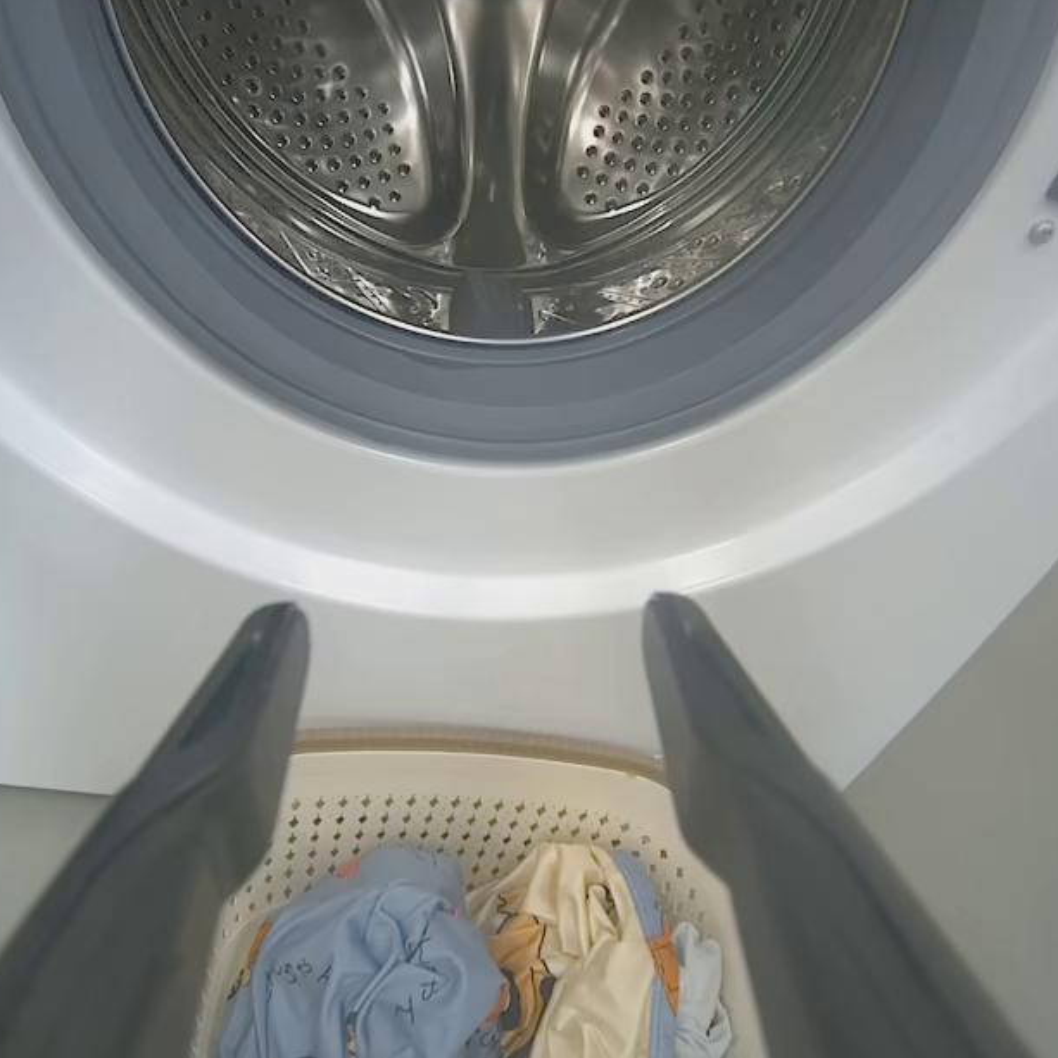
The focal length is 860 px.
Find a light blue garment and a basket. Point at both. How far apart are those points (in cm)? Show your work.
Light blue garment: pixel (365, 1003), depth ≈ 36.0 cm
Basket: pixel (472, 805), depth ≈ 46.5 cm
Difference across the image ≈ 6.1 cm
Depth difference = 46.5 - 36.0 = 10.5 cm
Total distance = √(difference across the image² + depth difference²) = √(6.1² + 10.5²) = 12.1 cm
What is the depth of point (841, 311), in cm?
31.2
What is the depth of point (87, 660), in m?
0.40
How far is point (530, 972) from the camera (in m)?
0.41
